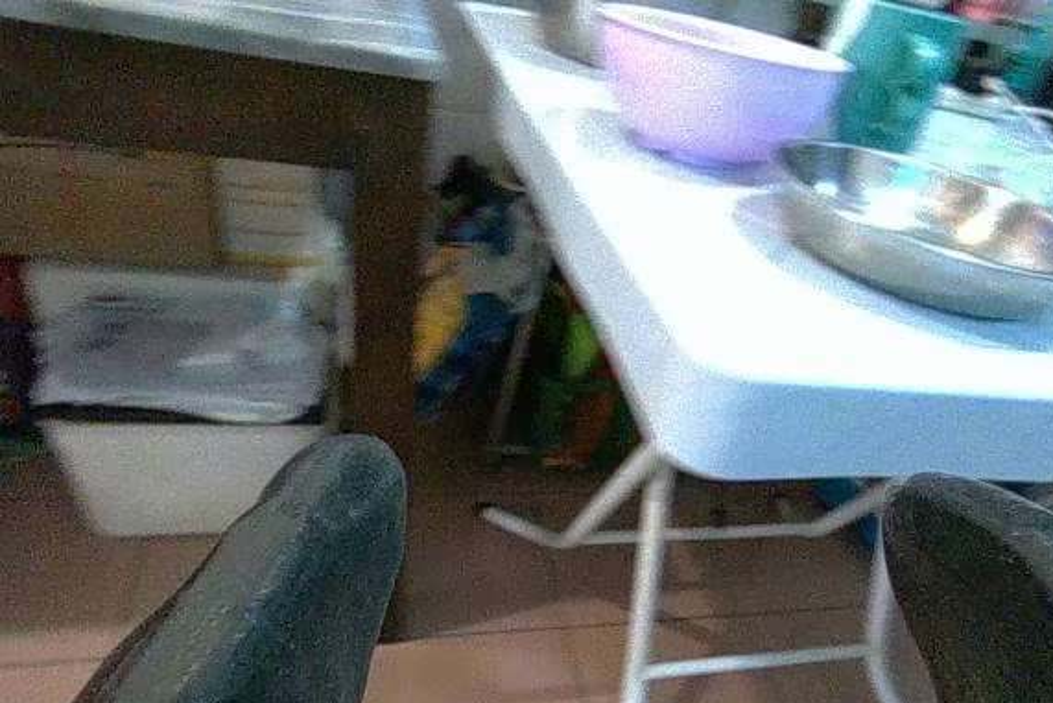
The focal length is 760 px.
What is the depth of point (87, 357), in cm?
90.7
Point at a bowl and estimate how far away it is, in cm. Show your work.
Location: (710, 93)
Endpoints: (604, 67), (828, 122)
Span in pixels = sqrt((828 - 604)^2 + (122 - 67)^2) = 231 px
Real span: about 13.0 cm
Depth = focal length * real span / span in pixels = 760 * 13.0 / 231 = 42.8 cm
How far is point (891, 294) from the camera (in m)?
0.331
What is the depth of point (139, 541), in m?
1.030
